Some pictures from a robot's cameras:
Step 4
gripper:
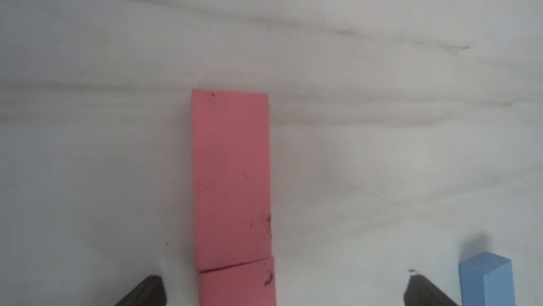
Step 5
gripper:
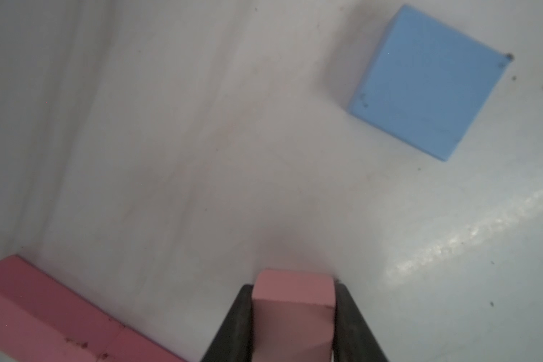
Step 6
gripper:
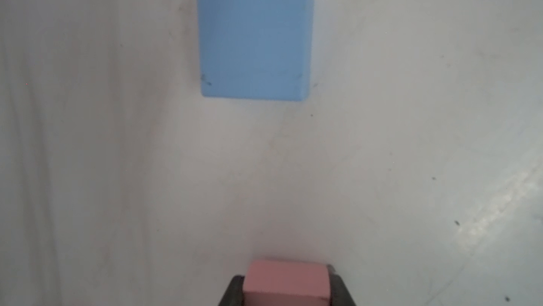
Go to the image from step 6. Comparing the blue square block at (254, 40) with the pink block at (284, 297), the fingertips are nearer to the pink block.
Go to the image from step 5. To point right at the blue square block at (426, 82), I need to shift 3.5 centimeters to the right and 7.7 centimeters up.
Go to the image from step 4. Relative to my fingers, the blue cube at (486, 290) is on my right.
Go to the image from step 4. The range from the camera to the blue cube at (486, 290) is 15.0 centimeters.
